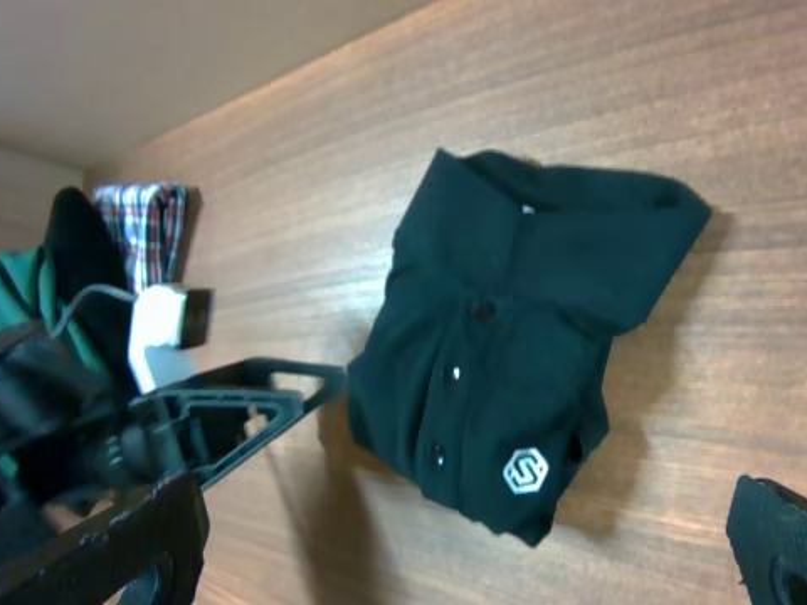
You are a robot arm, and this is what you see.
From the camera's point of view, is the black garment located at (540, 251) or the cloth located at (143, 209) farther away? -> cloth
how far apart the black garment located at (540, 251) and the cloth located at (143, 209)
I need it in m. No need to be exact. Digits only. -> 0.53
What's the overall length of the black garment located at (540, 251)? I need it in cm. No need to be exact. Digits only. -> 22
